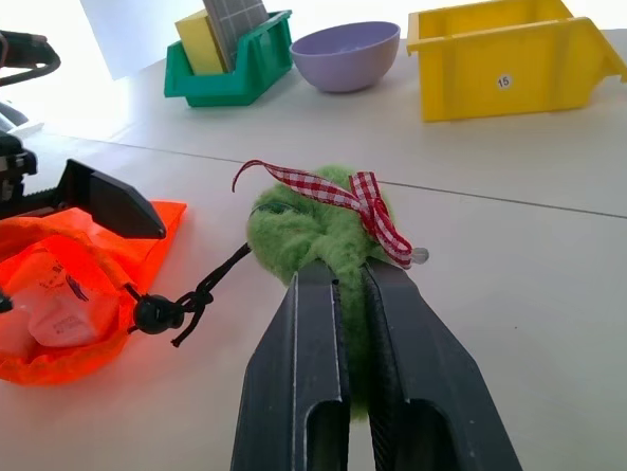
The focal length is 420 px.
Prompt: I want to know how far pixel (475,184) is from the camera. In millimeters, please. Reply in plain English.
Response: The distance between the lens and pixel (475,184) is 302 mm.

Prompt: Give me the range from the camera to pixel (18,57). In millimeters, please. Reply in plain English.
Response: The picture puts pixel (18,57) at a depth of 201 mm.

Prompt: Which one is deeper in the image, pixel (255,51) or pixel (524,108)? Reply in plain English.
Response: Between pixel (255,51) and pixel (524,108), the one that lies farther from the camera is pixel (255,51).

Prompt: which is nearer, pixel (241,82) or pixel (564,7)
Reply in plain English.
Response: Between pixel (564,7) and pixel (241,82), the nearer to the camera turns out to be pixel (564,7).

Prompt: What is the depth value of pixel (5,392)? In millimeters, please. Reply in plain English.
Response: The camera depth at pixel (5,392) is 243 mm.

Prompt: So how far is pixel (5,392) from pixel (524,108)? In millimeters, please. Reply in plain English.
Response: The distance from pixel (5,392) to pixel (524,108) is 449 mm.

